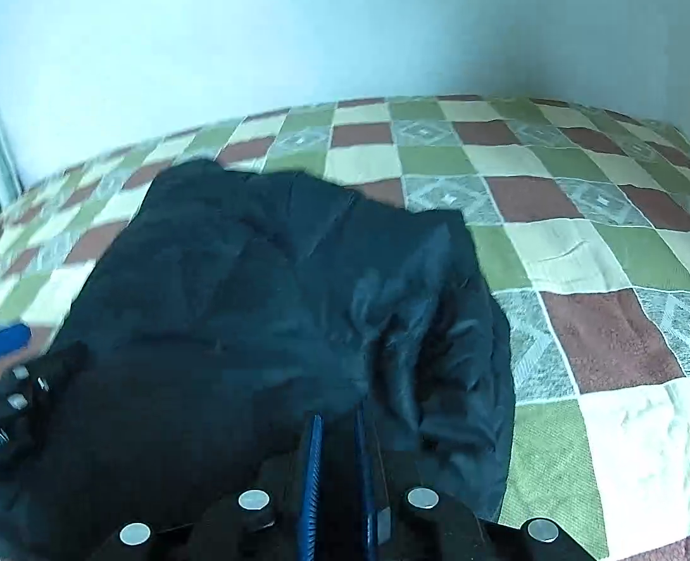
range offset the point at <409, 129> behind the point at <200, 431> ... 18.5 inches
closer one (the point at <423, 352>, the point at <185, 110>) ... The point at <423, 352>
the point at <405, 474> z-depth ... 3.2 inches
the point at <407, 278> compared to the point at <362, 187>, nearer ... The point at <407, 278>
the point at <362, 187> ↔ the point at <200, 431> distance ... 14.9 inches
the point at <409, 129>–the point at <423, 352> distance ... 20.0 inches
